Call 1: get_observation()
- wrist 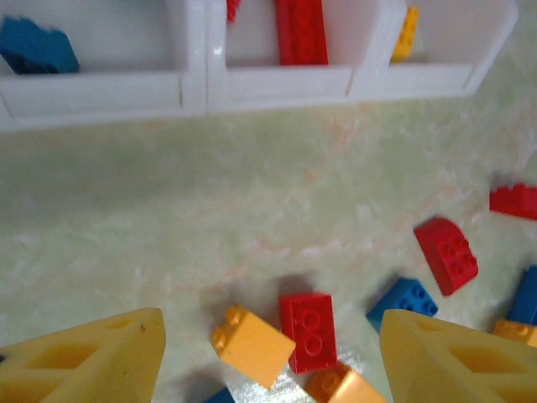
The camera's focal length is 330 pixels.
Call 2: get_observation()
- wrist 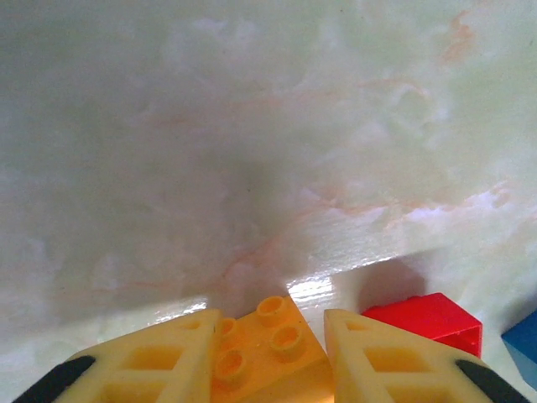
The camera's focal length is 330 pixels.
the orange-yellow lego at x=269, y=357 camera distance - 0.084 metres.
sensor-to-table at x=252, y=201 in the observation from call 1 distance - 0.245 metres.
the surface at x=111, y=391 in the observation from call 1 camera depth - 0.065 metres.
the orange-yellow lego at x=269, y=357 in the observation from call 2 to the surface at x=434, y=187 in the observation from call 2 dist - 0.078 metres.
